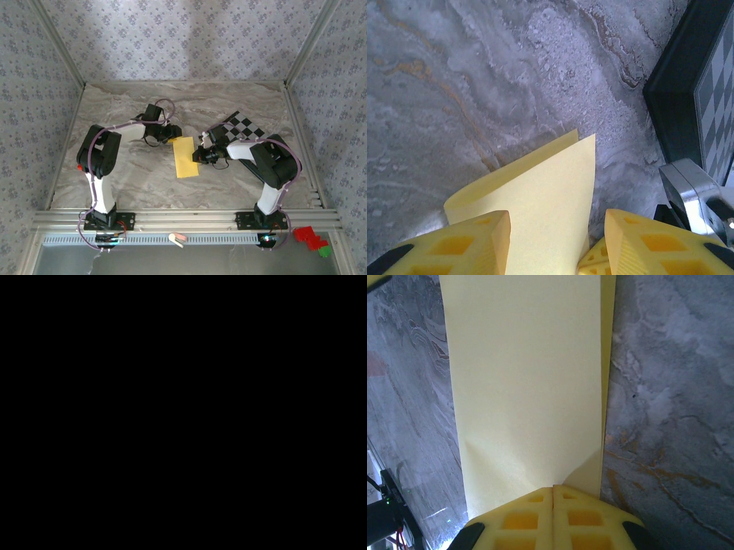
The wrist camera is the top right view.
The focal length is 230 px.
the sheet at [539, 189] distance from fingertips (mm) ... 44
